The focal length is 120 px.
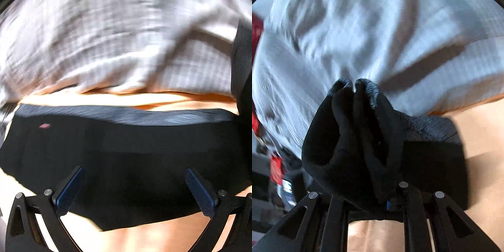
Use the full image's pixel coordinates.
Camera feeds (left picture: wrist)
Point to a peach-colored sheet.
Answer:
(152, 238)

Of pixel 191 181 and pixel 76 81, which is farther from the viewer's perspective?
pixel 76 81

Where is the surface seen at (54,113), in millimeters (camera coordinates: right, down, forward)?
(-164, -31, 238)

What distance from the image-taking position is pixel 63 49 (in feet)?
0.557

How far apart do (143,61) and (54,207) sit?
21.9cm

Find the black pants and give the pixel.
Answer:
(133, 155)

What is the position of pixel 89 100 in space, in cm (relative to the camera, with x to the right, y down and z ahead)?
(-7.8, -5.3, 24.0)

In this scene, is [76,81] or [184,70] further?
[76,81]

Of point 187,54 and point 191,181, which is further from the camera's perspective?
point 187,54

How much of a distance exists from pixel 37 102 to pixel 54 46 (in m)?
0.171

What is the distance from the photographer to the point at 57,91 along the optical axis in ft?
0.860

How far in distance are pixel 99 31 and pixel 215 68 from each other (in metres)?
0.214

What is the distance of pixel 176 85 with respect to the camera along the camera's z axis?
197 millimetres

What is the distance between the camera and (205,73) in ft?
0.540

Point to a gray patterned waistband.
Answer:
(133, 115)

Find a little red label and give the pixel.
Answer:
(45, 126)

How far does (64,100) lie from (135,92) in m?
0.166

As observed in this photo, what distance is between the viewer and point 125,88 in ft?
0.722

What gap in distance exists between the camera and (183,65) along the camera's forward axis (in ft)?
0.553

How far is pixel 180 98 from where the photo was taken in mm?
212

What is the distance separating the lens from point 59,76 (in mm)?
225
